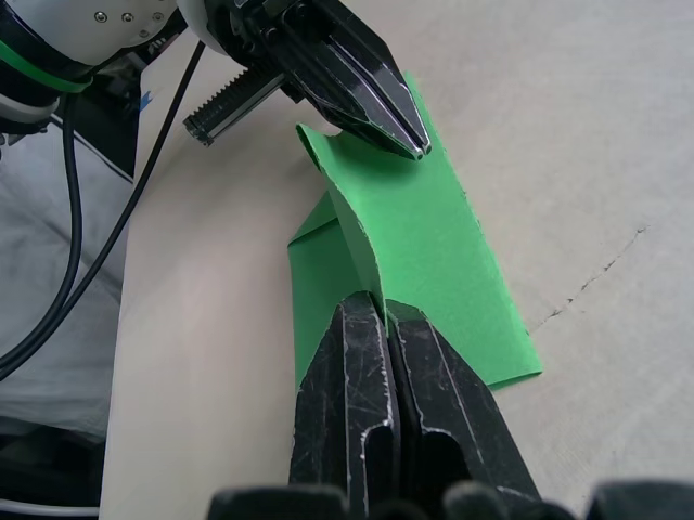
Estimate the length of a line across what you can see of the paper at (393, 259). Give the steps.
Actual size ≈ 7.3 cm
Edges: (293, 303), (479, 223)
Size in the image = √((479 − 293)² + (303 − 223)²) = 202 px
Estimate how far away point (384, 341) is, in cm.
7.3
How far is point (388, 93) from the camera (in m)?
0.145
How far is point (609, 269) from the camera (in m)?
0.110
